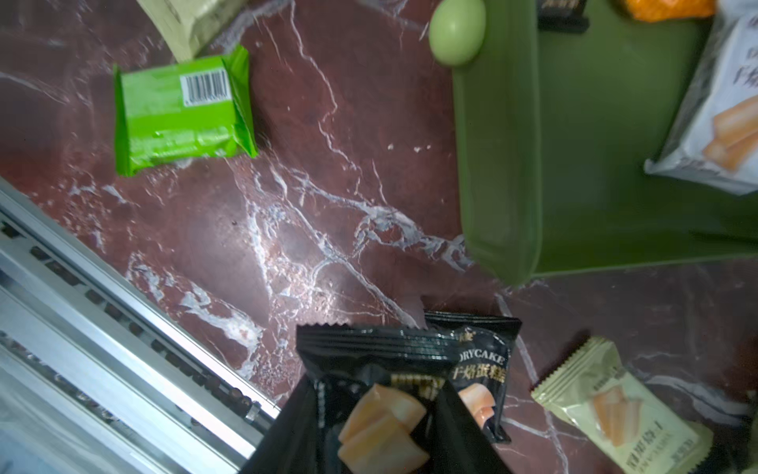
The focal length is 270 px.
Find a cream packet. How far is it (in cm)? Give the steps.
Position in the image: (615, 411)
Endpoints: (598, 447), (649, 391)
Apparent span = √((649 - 598)² + (447 - 391)²) = 76 px
True span ≈ 4.1 cm
Distance from the camera = focal length × true span / apparent span = 270 × 4.1 / 76 = 14.6 cm
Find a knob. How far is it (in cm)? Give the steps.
Position in the image: (458, 30)
Endpoints: (428, 33), (485, 33)
Apparent span = 485 - 428 = 57 px
True span ≈ 2.4 cm
Distance from the camera = focal length × true span / apparent span = 270 × 2.4 / 57 = 11.4 cm
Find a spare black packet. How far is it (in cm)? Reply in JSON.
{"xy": [484, 361], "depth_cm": 14.8}
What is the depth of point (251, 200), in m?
0.158
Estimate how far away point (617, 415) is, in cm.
14.9
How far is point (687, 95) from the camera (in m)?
0.135
